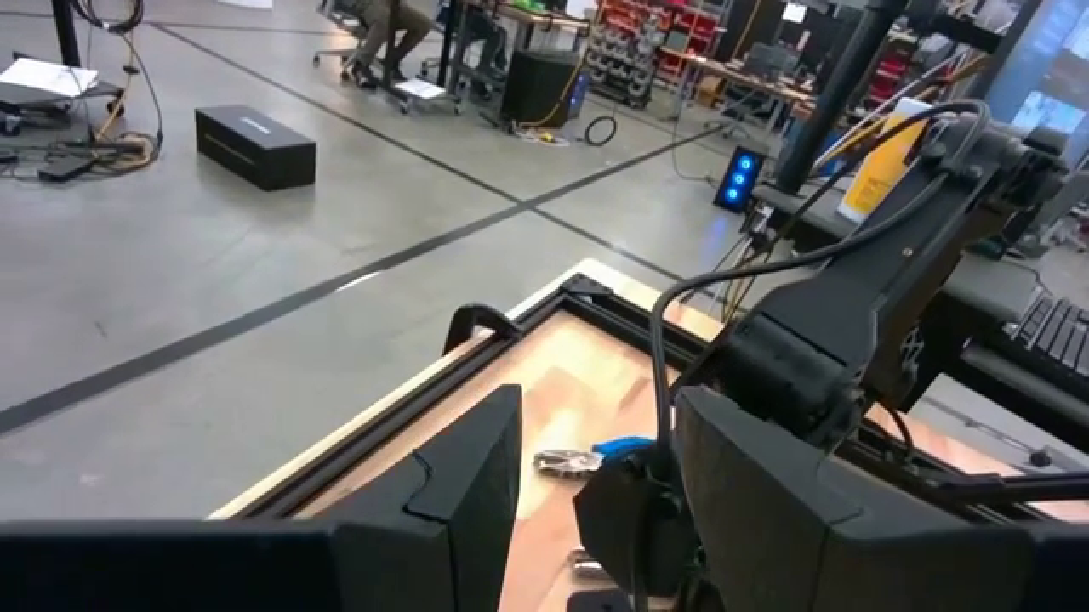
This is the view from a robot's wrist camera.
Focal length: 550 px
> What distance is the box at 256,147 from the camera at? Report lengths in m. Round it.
2.58m.
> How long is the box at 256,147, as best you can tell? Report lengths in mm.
642mm.
